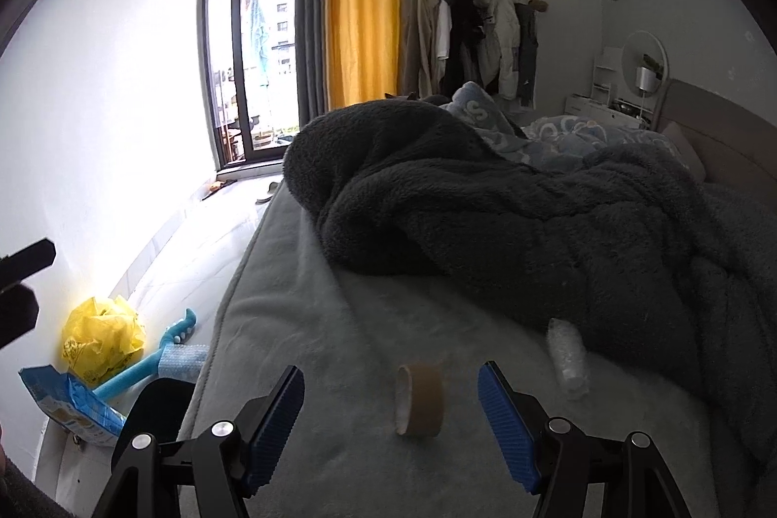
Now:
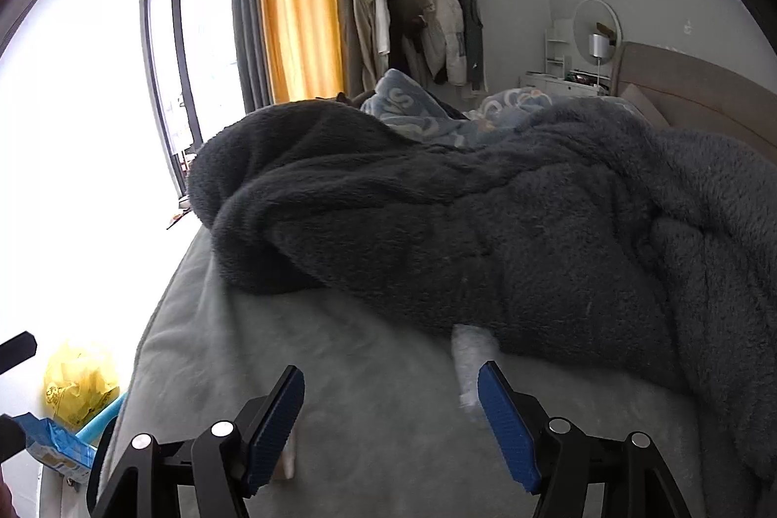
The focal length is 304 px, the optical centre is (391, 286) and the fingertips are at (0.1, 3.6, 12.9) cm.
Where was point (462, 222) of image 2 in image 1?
[557, 238]
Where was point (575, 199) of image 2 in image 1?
[640, 232]
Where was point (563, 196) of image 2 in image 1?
[632, 229]
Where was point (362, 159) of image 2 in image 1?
[472, 167]
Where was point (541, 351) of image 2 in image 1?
[608, 348]
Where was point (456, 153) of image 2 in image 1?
[544, 176]
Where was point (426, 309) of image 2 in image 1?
[532, 303]
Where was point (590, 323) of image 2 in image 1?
[645, 331]
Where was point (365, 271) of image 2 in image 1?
[493, 265]
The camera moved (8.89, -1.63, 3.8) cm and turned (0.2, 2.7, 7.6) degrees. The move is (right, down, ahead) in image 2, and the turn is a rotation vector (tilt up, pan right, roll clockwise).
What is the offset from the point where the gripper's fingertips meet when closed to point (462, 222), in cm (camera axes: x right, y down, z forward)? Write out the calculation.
In image 1: (557, 238)
Lens distortion: too large to triangulate
Depth: about 24.1 cm
Right of the camera: about 5.9 cm
Down from the camera: about -5.3 cm
Offset = (right, down, depth) - fingertips = (5.9, -5.3, 24.1) - (0.1, 3.6, 12.9) = (5.8, -8.9, 11.2) cm
Between the fingers? no
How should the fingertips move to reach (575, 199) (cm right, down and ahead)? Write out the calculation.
In image 1: (640, 232)
Lens distortion: too large to triangulate
Depth: about 20.7 cm
Right of the camera: about 15.0 cm
Down from the camera: about -7.2 cm
Offset = (right, down, depth) - fingertips = (15.0, -7.2, 20.7) - (0.1, 3.6, 12.9) = (14.9, -10.8, 7.8) cm
Between the fingers? no
